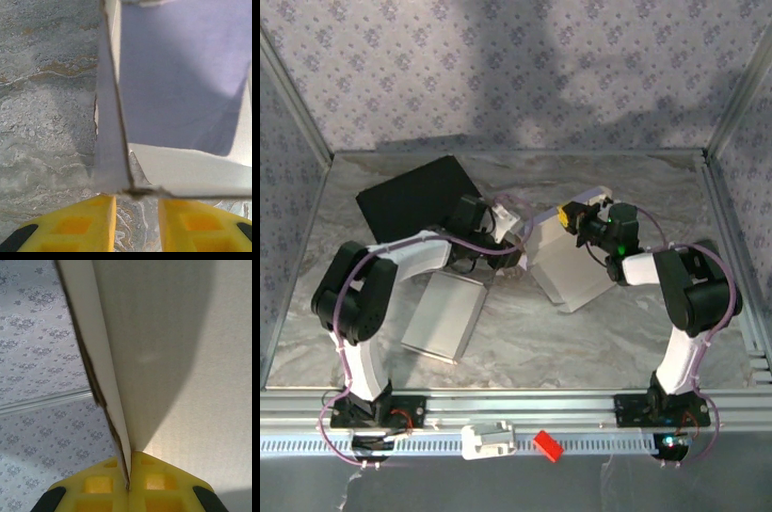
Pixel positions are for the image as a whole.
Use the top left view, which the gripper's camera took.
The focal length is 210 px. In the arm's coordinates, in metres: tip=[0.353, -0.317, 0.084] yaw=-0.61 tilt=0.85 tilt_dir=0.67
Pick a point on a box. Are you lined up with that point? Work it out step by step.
Box: pixel (183, 79)
Spot straight below the gripper: (108, 203)
Gap right in the picture ~ 0.068 m
Gap up in the picture ~ 0.116 m
Picture right, in the arm's axes = (cos(yaw), sin(yaw)) = (cos(-0.61), sin(-0.61)) = (0.820, -0.573)
Picture up, in the arm's axes = (-sin(yaw), cos(yaw)) = (0.573, 0.820)
Move = gap right * picture right + gap up * picture up = 0.068 * (0.820, -0.573) + 0.116 * (0.573, 0.820) = (0.122, 0.056) m
New position = tip + move = (0.353, -0.317) + (0.122, 0.056) = (0.475, -0.261) m
Distance to move = sqrt(0.122**2 + 0.056**2) = 0.134 m
Lined up (within 0.02 m)? 0.134 >= 0.02, so no
